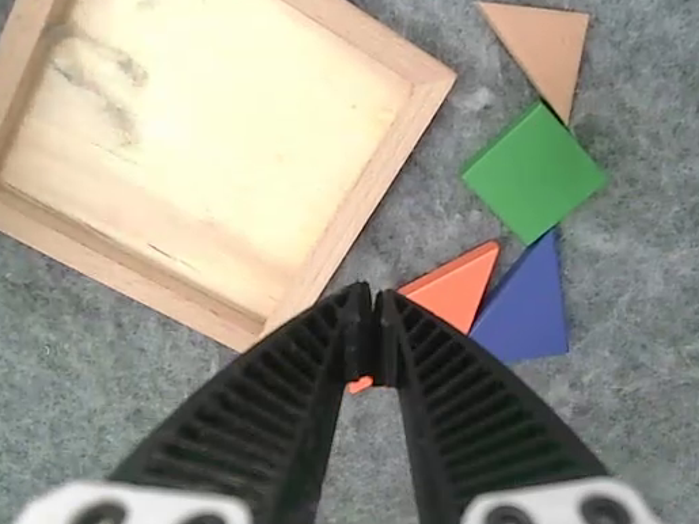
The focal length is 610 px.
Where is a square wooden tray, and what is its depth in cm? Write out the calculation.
Pixel: (204, 141)
Opposite edges: (10, 12), (358, 231)
Apparent size = sqrt((358 - 10)**2 + (231 - 12)**2) = 411 px
Physical size ~ 12.7 cm
Depth = focal length * physical size / apparent size = 610 * 12.7 / 411 = 18.8 cm
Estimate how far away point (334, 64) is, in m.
0.202
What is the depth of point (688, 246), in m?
0.229
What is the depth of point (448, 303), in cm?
22.4
